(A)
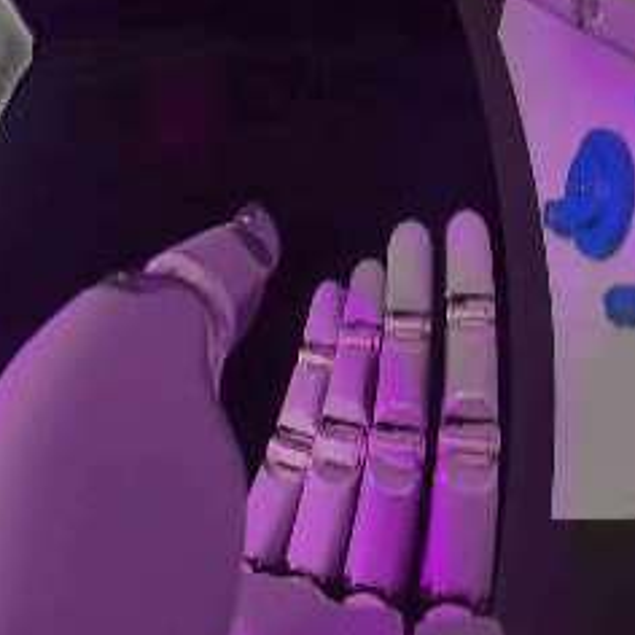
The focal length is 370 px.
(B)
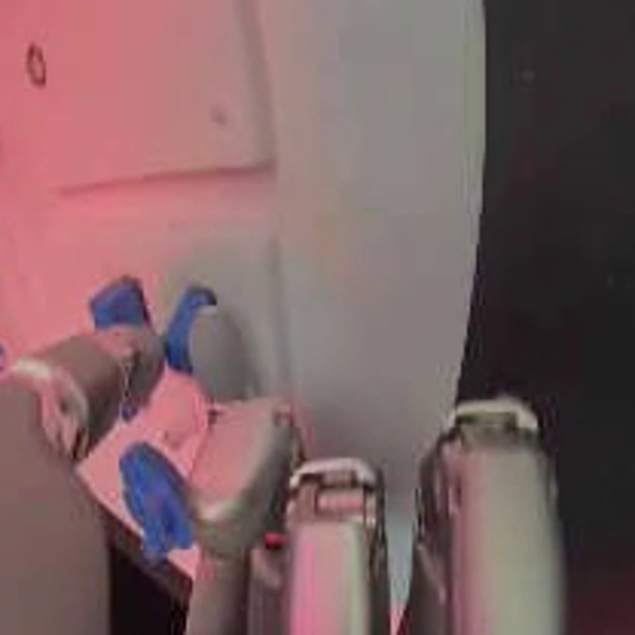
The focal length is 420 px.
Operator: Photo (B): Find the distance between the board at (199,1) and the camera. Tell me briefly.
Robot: The camera is 9.1 centimetres from the board at (199,1).
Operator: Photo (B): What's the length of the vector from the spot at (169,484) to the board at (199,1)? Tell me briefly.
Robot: That's roughly 17.6 centimetres.
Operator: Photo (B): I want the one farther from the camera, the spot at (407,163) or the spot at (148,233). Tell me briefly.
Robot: I'd go with the spot at (148,233).
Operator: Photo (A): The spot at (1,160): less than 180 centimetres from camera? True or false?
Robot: True.
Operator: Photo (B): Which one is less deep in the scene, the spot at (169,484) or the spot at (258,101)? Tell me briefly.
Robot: The spot at (258,101), it seems.
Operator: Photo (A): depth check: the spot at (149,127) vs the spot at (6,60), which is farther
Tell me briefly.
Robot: the spot at (6,60)
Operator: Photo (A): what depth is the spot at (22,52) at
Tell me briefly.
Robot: 125.9 centimetres, roughly.
